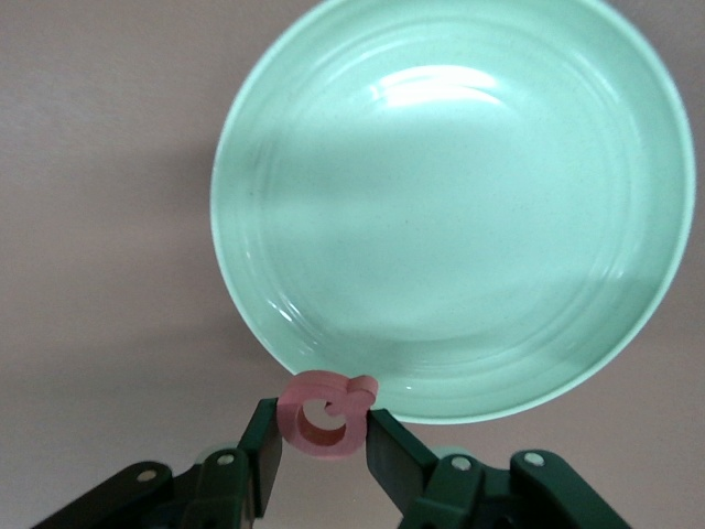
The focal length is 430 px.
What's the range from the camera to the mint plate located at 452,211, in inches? Close to 7.9in.
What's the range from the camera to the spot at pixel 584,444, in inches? Close to 9.6in.
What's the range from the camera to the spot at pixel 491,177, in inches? Close to 7.6in.
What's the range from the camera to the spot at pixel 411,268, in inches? Close to 8.4in.
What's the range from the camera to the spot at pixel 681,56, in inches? Close to 6.7in.
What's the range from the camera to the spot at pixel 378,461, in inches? Close to 5.4in.
